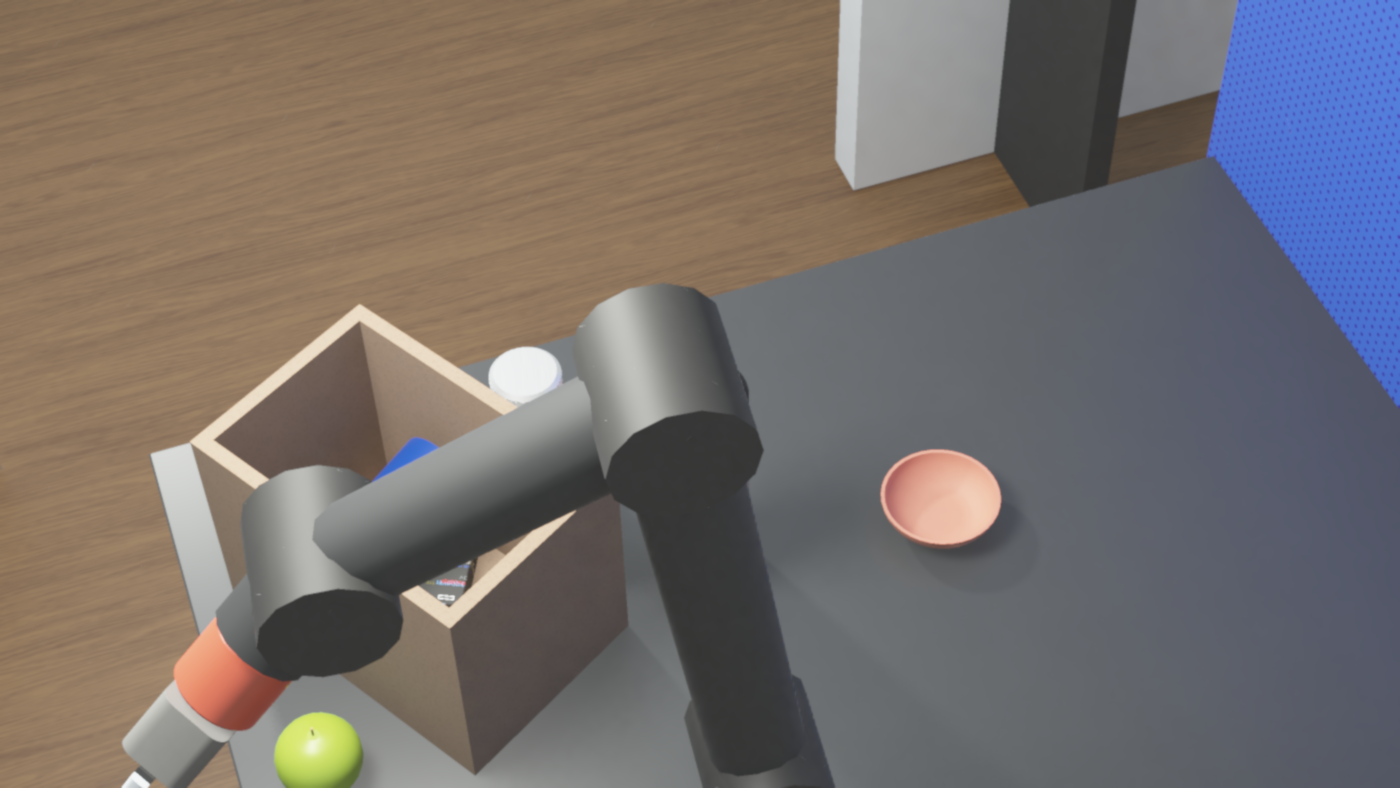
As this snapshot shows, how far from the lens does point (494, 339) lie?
359.8cm

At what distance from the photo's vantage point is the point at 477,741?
1.984m

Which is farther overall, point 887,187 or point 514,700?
point 887,187

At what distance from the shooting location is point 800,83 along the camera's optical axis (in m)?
3.960

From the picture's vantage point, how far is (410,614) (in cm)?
188.3

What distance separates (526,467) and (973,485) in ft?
2.631

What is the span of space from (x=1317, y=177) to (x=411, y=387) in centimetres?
90.1

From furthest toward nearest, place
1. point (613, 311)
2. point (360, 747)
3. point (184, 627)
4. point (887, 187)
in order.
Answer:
point (887, 187), point (184, 627), point (360, 747), point (613, 311)

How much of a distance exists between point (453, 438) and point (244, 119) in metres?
1.988

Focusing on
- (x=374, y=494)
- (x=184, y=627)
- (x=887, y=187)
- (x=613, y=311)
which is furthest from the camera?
(x=887, y=187)

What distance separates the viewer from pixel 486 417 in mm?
2011

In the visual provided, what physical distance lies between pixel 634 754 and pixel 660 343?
684 mm

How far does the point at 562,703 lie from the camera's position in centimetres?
205.9

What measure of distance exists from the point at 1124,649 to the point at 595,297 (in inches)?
66.84

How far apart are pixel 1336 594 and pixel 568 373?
752 millimetres

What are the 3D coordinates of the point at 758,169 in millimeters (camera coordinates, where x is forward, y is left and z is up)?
(3828, -95, 364)

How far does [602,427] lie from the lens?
1.426 m

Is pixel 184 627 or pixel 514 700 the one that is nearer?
pixel 514 700

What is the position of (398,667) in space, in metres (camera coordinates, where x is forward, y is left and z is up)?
(1.975, 0.252, -0.229)

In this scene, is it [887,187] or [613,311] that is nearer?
[613,311]

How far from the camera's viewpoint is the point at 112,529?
337.5 cm

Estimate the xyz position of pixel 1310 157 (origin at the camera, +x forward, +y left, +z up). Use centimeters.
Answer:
(228.8, -59.2, 22.9)

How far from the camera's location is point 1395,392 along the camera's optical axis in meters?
2.256
